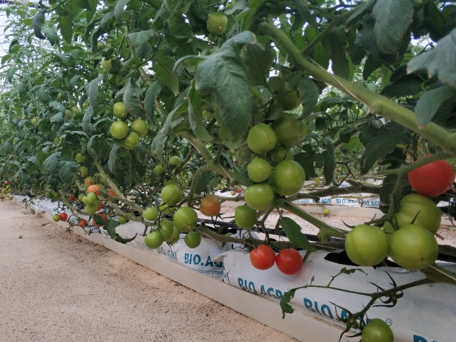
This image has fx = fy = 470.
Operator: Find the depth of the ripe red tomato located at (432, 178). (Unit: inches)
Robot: 25.5 inches
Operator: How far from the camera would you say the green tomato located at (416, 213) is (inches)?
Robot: 24.8 inches
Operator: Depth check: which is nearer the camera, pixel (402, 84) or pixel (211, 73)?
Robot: pixel (211, 73)
